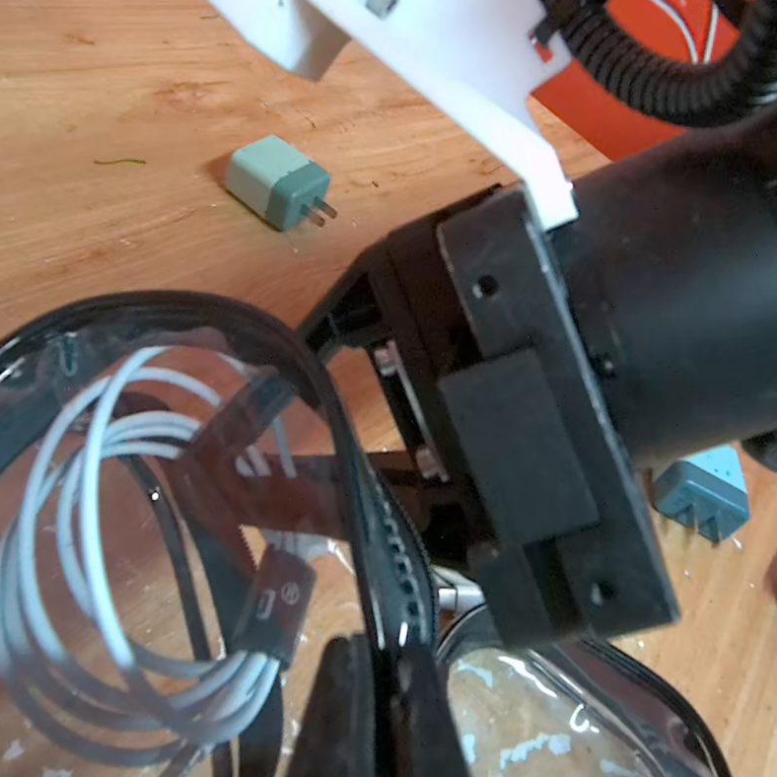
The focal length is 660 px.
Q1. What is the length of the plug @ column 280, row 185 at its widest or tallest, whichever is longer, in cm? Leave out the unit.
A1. 6.0

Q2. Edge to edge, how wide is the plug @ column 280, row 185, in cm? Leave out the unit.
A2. 4.1

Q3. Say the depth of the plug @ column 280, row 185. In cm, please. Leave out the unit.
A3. 36.3

